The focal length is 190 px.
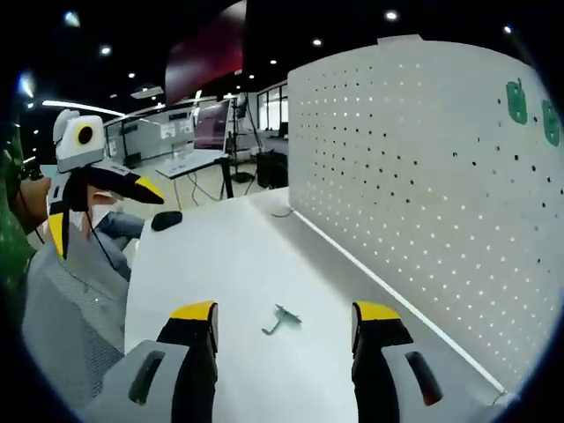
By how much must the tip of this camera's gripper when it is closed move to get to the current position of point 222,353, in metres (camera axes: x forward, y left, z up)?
(0.048, 0.088, -0.112)

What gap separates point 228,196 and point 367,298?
0.83 m

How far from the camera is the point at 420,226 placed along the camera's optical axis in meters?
0.19

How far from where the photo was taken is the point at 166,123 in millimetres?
4786

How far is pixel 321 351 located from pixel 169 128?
22.865 ft

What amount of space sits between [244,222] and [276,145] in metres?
2.46

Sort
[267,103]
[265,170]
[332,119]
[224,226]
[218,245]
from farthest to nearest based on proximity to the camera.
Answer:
1. [267,103]
2. [265,170]
3. [224,226]
4. [218,245]
5. [332,119]

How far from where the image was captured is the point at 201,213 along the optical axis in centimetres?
50.9

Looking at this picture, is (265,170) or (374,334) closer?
(374,334)

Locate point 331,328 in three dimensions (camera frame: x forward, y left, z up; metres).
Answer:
(0.212, -0.063, -0.147)

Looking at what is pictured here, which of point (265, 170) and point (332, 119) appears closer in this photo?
point (332, 119)

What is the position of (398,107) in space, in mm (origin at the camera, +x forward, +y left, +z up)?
(170, -142, 139)

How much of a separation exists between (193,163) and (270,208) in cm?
39.9

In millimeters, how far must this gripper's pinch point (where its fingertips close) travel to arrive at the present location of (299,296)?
151

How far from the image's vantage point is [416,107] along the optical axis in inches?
5.85

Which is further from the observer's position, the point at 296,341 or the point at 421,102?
the point at 296,341

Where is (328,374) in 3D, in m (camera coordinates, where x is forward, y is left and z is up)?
(0.153, -0.050, -0.180)

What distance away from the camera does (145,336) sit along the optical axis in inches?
6.78

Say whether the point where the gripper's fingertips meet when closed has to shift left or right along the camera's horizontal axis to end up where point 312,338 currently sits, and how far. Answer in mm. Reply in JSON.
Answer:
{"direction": "right", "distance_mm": 24}

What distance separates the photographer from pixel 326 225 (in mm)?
380

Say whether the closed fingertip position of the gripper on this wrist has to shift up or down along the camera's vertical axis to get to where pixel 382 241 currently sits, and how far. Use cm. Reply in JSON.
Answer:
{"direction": "up", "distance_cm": 2.1}

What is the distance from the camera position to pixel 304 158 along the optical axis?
393 mm

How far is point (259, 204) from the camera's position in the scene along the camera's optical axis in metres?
0.56

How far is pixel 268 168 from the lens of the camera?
256.2cm

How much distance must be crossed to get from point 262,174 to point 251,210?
231.1cm

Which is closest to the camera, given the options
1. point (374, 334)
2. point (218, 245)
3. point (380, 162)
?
point (374, 334)

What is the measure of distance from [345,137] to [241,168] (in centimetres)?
395.6
